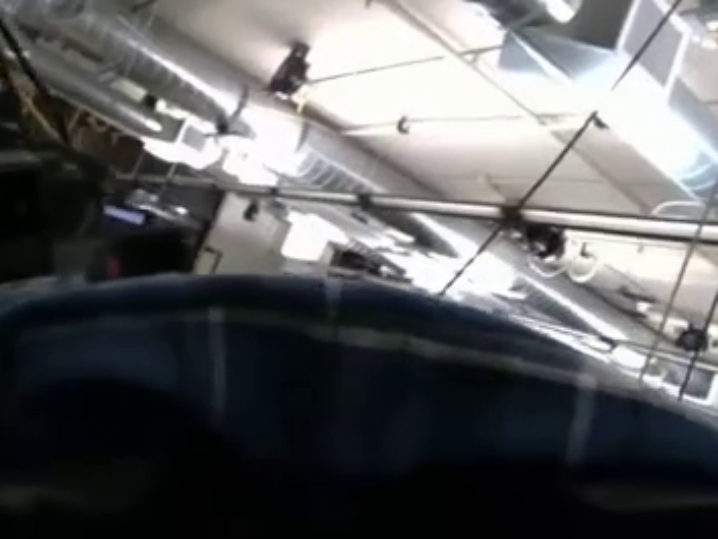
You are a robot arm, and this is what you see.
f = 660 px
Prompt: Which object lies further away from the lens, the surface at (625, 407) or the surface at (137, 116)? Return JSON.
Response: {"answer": "surface at (137, 116)"}

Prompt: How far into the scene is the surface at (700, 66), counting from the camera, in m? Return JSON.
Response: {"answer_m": 2.93}

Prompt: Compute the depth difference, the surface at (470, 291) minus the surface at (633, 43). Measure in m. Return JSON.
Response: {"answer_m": 2.90}

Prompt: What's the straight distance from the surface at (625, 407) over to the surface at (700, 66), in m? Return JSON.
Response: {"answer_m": 3.28}

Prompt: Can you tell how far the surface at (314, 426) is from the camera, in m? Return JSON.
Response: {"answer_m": 0.07}

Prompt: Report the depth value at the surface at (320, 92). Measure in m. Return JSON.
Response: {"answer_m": 4.57}

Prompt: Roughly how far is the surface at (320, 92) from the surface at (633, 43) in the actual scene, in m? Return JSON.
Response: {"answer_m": 2.49}

